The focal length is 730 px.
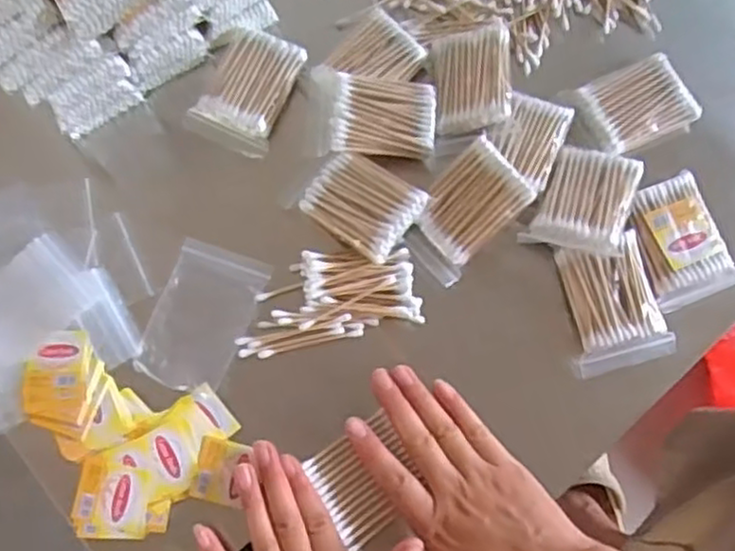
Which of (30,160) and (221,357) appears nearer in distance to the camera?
(221,357)

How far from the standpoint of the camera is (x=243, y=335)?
0.488 meters

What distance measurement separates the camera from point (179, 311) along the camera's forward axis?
0.491 m

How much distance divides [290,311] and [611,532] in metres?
0.483

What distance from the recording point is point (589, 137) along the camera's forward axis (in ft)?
1.717

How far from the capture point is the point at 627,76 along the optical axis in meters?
0.526

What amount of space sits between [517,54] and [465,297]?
186mm

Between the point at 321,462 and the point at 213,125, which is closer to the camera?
the point at 321,462

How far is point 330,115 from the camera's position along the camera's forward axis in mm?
509

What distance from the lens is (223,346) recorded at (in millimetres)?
486

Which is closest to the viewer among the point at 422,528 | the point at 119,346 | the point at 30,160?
the point at 422,528

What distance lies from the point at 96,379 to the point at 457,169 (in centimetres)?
27.7

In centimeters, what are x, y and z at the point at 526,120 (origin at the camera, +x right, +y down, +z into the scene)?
(11.1, -10.8, 51.1)

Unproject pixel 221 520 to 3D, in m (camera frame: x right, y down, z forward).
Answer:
(-0.096, 0.161, 0.477)

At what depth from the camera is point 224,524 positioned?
477mm

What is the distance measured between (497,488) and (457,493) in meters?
0.025

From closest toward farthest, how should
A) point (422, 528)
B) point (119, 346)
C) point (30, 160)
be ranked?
point (422, 528)
point (119, 346)
point (30, 160)

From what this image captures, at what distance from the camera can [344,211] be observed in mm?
494

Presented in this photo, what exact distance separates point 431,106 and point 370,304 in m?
0.148

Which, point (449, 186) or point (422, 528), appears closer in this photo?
point (422, 528)

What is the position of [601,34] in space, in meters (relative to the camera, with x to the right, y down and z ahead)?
(0.180, -0.185, 0.561)

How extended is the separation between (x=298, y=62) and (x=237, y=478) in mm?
294

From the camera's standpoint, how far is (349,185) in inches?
19.57
